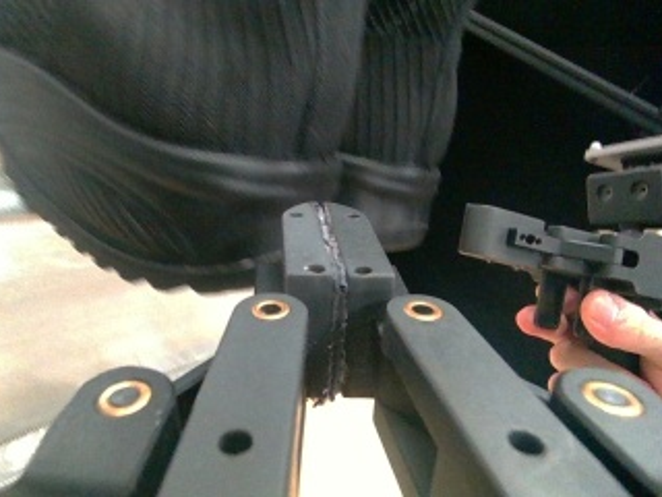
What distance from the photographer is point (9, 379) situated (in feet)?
0.922

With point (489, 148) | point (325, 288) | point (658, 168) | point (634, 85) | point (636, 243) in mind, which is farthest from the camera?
point (489, 148)

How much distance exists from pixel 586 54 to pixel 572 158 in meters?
0.229

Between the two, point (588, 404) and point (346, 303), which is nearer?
point (588, 404)

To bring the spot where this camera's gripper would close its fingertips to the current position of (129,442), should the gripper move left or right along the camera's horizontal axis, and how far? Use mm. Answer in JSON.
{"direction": "left", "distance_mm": 23}

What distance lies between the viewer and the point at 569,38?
1.067 metres

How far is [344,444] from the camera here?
389mm

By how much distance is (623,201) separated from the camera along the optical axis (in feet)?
0.895

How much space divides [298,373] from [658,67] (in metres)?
1.225

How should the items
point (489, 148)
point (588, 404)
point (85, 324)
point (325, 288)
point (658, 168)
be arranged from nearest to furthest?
point (588, 404), point (325, 288), point (658, 168), point (85, 324), point (489, 148)

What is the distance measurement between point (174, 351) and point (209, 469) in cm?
35.2

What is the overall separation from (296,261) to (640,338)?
0.213 meters

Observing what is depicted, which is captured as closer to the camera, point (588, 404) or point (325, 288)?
point (588, 404)

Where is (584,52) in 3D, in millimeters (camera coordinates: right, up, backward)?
(568, 442, -1060)

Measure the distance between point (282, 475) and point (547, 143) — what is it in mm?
1218

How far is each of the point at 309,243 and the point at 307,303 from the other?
0.017 meters

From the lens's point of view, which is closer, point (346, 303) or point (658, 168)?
point (346, 303)

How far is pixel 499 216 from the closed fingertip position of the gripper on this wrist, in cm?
13.1

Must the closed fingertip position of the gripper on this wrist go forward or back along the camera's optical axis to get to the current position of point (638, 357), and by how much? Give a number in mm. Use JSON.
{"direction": "forward", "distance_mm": 140}

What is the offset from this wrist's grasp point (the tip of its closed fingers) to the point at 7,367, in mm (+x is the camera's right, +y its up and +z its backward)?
(-221, -79, -174)

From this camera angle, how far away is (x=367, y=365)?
94 mm

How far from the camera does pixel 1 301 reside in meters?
0.321

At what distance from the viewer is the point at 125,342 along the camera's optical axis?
35.1cm

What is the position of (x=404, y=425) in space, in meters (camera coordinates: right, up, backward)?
(0.013, -0.032, -0.082)

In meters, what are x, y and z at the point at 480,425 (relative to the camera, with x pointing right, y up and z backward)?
(0.018, -0.021, -0.054)

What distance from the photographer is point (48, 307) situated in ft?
1.112

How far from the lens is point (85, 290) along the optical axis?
371mm
